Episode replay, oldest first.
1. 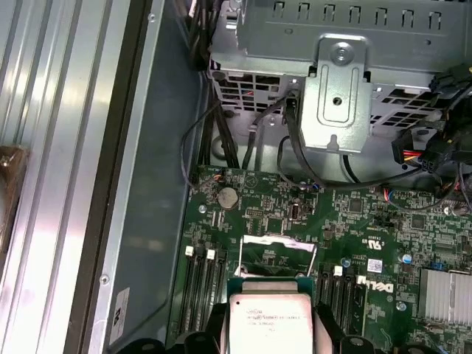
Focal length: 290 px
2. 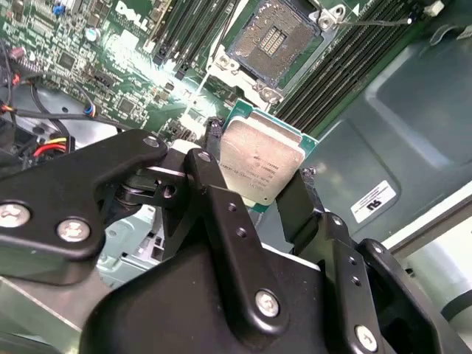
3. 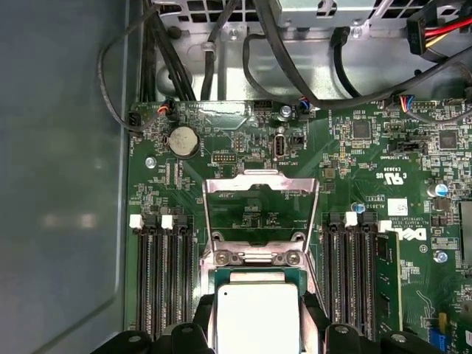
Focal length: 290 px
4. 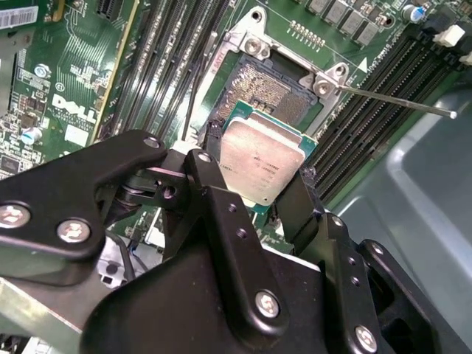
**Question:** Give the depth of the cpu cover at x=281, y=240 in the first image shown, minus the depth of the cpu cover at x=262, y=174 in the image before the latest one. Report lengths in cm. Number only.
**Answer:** 13.1

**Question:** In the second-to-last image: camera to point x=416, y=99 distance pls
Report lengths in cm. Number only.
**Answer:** 20.3

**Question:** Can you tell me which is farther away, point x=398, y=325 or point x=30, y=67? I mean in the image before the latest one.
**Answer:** point x=398, y=325

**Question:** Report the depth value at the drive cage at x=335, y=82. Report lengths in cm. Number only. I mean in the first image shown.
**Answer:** 21.0

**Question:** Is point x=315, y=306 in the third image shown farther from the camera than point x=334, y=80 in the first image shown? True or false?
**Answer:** false

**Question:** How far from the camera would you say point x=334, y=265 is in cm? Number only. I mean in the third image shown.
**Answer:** 19.1

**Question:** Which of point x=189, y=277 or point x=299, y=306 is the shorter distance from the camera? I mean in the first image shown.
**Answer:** point x=299, y=306

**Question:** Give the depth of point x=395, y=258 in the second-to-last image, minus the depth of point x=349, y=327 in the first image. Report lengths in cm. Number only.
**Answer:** -10.6

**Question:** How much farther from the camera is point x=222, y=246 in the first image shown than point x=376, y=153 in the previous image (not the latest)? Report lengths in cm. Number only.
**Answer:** 8.5

